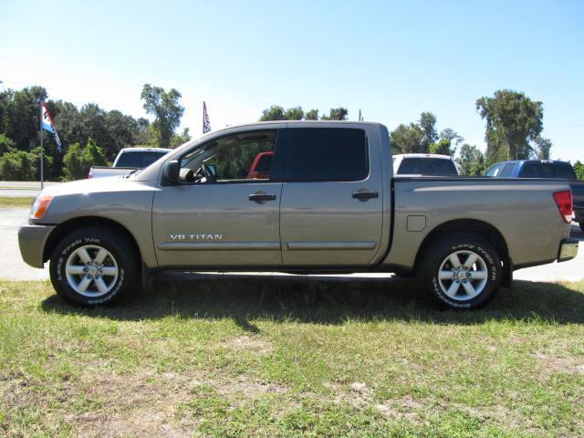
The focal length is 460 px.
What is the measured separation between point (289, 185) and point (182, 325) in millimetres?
1728

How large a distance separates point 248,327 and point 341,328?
0.85 metres

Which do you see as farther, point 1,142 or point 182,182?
point 1,142

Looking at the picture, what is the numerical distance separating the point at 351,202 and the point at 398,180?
1.92 ft

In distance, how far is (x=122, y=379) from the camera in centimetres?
322

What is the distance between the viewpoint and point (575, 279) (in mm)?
6664

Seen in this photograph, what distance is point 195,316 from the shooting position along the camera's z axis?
4531 millimetres

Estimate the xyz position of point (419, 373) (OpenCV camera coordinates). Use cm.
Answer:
(92, 112, 337)

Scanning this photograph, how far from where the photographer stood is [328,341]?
154 inches

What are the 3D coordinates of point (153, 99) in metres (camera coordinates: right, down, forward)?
(-17.29, -15.01, 58.06)

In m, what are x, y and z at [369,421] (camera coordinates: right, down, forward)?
(0.45, 1.19, 2.72)

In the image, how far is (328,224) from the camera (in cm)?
475

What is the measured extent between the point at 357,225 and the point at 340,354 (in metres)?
1.51

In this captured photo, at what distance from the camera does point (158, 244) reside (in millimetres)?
4781

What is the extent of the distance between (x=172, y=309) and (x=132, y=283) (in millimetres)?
523

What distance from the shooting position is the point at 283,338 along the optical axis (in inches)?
157

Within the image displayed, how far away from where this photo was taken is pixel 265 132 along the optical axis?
501 cm

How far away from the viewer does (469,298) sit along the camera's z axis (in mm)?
4879

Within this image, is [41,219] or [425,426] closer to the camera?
[425,426]

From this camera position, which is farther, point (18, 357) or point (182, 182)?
point (182, 182)

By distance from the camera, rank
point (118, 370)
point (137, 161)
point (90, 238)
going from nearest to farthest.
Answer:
point (118, 370) < point (90, 238) < point (137, 161)

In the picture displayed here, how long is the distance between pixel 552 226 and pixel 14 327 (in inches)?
208

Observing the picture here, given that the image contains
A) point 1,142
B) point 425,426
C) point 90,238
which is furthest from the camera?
point 1,142
